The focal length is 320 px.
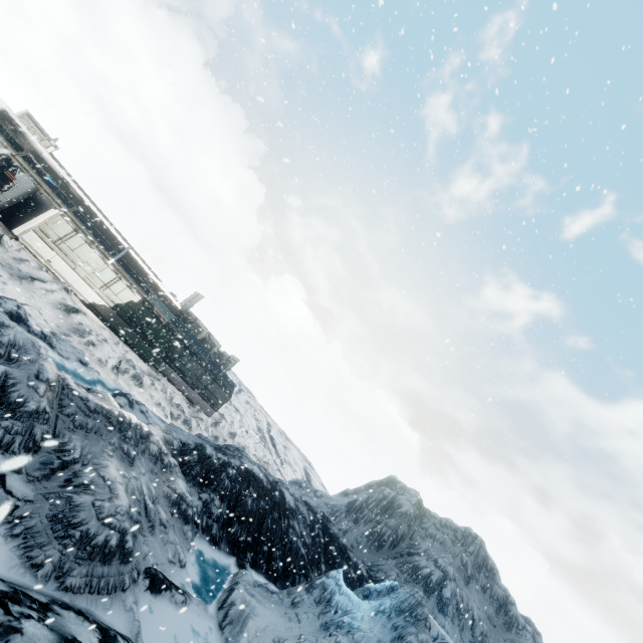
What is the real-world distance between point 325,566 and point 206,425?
41.5ft

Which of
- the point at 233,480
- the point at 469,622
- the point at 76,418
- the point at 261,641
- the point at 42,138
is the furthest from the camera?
the point at 469,622

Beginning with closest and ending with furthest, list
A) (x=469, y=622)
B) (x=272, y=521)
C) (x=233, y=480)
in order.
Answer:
(x=233, y=480)
(x=272, y=521)
(x=469, y=622)

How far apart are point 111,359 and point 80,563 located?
14145 mm

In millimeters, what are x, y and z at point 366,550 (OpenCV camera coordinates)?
(3974, 20317, 28578)

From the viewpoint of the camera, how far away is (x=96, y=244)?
70.8 feet

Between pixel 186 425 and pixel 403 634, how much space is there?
17176mm

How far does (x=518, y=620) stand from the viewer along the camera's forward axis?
91.0ft

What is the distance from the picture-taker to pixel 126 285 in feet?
73.9

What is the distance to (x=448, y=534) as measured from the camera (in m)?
31.4

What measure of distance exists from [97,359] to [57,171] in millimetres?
13883

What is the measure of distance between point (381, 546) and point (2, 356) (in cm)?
3135

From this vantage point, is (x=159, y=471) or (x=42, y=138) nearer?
(x=159, y=471)

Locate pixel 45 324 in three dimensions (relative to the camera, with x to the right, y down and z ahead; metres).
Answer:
(-13.30, 0.12, 15.50)

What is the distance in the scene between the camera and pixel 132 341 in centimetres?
2345

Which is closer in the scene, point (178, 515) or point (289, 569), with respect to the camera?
point (178, 515)

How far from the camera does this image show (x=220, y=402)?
92.6 ft

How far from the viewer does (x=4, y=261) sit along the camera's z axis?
16375mm

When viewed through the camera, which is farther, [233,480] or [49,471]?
[233,480]

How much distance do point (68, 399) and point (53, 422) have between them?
0.88 meters

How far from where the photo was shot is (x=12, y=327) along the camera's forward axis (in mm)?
8859

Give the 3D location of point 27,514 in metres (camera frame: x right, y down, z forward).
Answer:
(-5.87, 3.86, 6.42)

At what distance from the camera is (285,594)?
12.2 m
